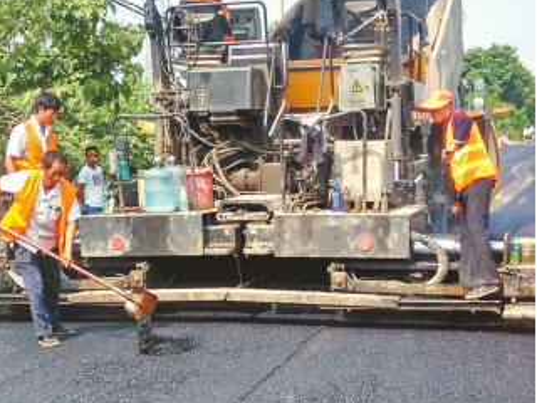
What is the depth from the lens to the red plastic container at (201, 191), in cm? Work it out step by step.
Opposite edges: (199, 167), (200, 209)
Physical size across the view ≈ 27.0 cm
Size in pixels = sqrt((200 - 199)^2 + (209 - 167)^2) = 42 px
Focal length ≈ 1050 px
Depth = focal length * physical size / size in pixels = 1050 * 27.0 / 42 = 675.0 cm
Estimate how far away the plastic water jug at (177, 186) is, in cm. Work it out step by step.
Opposite edges: (174, 157), (183, 210)
Physical size across the view ≈ 35.0 cm
Size in pixels = sqrt((183 - 174)^2 + (210 - 157)^2) = 54 px
Depth = focal length * physical size / size in pixels = 1050 * 35.0 / 54 = 680.6 cm
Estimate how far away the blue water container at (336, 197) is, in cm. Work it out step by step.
Opposite edges: (336, 182), (336, 212)
Physical size across the view ≈ 18.2 cm
Size in pixels = 212 - 182 = 30 px
Depth = focal length * physical size / size in pixels = 1050 * 18.2 / 30 = 637.0 cm
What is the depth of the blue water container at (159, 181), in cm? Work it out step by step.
Opposite edges: (157, 157), (159, 213)
Physical size across the view ≈ 35.9 cm
Size in pixels = sqrt((159 - 157)^2 + (213 - 157)^2) = 56 px
Depth = focal length * physical size / size in pixels = 1050 * 35.9 / 56 = 673.1 cm
